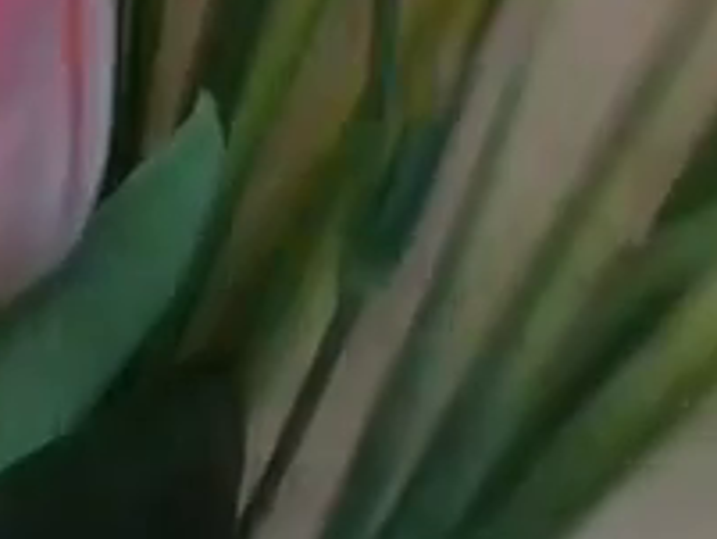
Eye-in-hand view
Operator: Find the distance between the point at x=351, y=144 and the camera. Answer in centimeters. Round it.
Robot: 11 centimeters
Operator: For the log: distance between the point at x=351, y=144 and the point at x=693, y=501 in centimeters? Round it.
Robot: 5 centimeters
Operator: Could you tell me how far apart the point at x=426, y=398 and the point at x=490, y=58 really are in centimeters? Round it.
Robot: 3 centimeters
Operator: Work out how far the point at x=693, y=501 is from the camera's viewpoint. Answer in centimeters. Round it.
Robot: 12 centimeters
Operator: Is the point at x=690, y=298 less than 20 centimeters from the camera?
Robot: Yes
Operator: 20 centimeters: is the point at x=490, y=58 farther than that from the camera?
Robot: No
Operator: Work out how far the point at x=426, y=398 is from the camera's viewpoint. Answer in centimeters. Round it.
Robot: 12 centimeters
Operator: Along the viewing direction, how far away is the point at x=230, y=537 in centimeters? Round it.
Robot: 10 centimeters
